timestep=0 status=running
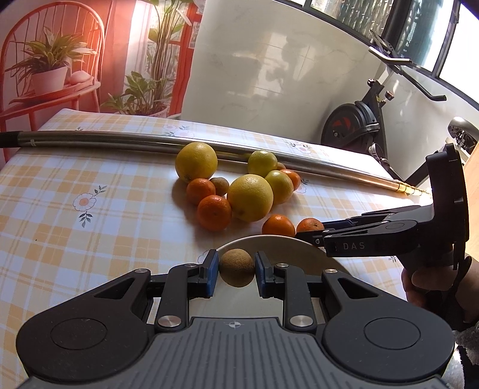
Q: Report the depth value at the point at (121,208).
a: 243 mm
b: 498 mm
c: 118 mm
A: a: 243 mm
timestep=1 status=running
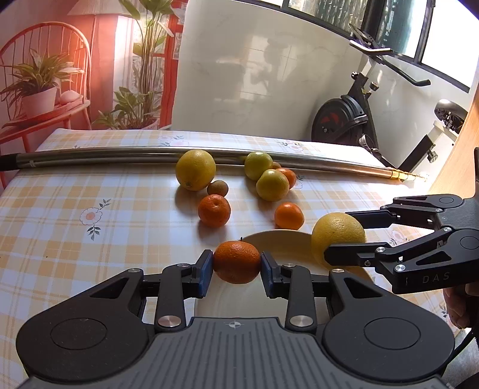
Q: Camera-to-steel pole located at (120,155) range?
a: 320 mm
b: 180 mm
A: a: 320 mm
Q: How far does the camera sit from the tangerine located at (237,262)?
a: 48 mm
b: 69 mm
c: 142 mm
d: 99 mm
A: c: 142 mm
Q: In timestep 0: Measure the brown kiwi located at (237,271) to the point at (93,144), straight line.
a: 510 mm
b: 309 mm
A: b: 309 mm
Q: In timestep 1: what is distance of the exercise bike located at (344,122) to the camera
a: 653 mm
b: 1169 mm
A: b: 1169 mm
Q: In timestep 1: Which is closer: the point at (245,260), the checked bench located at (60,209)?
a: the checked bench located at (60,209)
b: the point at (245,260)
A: b: the point at (245,260)
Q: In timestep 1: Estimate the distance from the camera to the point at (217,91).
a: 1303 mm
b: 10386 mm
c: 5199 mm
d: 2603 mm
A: a: 1303 mm
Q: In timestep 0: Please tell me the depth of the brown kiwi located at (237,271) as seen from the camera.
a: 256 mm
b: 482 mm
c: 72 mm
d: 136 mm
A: d: 136 mm
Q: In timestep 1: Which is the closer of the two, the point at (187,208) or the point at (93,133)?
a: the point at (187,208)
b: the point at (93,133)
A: a: the point at (187,208)
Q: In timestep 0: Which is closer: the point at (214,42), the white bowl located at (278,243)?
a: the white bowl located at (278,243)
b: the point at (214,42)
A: a: the white bowl located at (278,243)
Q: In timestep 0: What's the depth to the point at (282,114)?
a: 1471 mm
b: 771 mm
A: a: 1471 mm
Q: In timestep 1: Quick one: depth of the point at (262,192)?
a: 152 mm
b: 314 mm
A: b: 314 mm
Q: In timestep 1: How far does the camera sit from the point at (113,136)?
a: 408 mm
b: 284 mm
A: a: 408 mm
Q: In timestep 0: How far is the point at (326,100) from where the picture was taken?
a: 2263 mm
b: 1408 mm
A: b: 1408 mm
